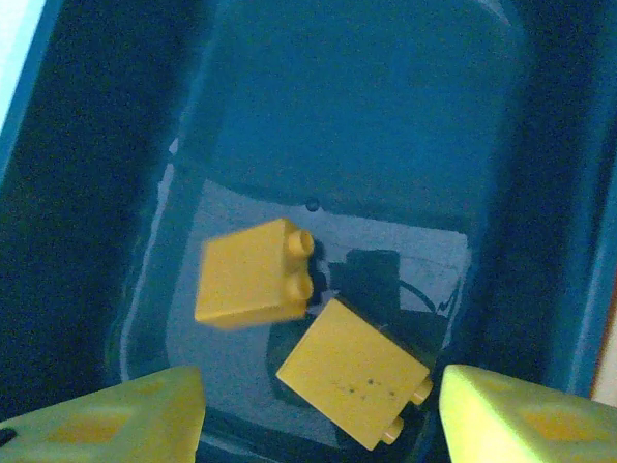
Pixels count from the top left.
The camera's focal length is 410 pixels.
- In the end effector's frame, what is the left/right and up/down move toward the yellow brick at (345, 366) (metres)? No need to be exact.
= 0.01 to the right; 0.02 down
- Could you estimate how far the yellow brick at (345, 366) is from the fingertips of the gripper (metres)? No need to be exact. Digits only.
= 0.04
